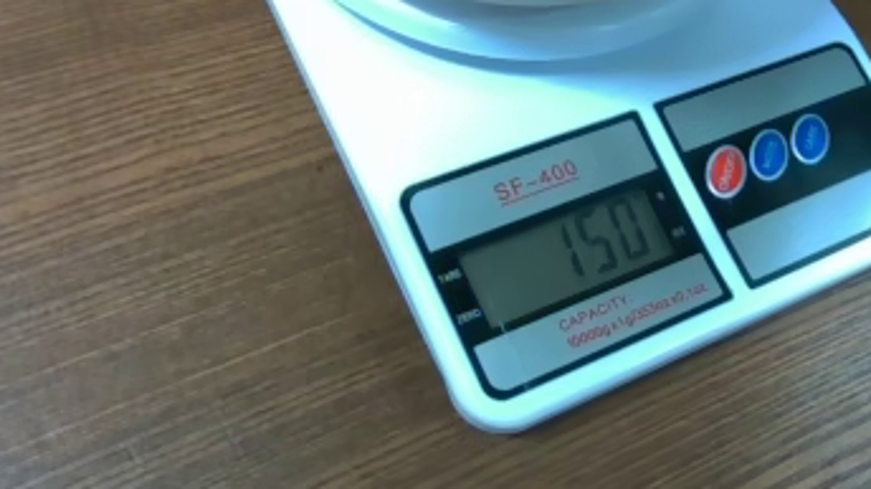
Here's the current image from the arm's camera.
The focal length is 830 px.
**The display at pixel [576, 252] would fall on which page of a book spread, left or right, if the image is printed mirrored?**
Left.

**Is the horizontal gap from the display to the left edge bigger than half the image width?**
Yes.

